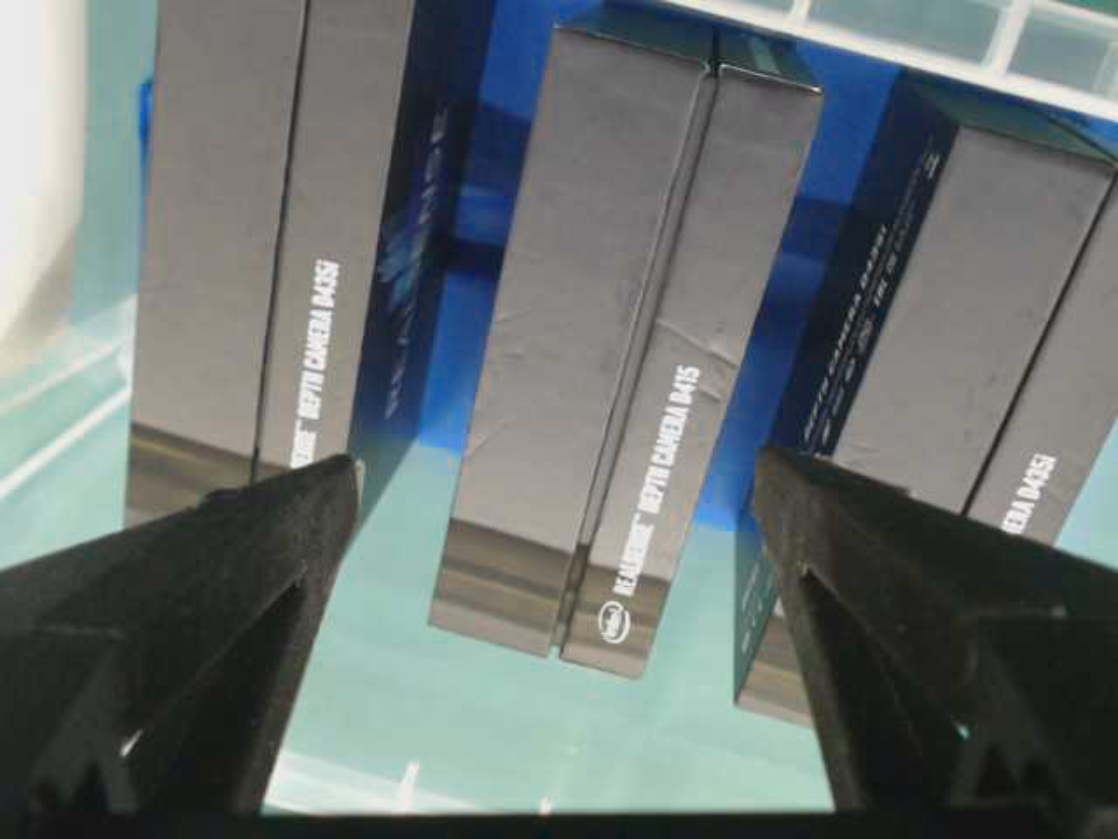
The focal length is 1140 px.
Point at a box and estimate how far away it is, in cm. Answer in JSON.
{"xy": [766, 104], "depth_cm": 21.8}
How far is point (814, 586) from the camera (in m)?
0.130
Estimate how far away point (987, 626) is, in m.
0.089
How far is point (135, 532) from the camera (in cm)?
11.5
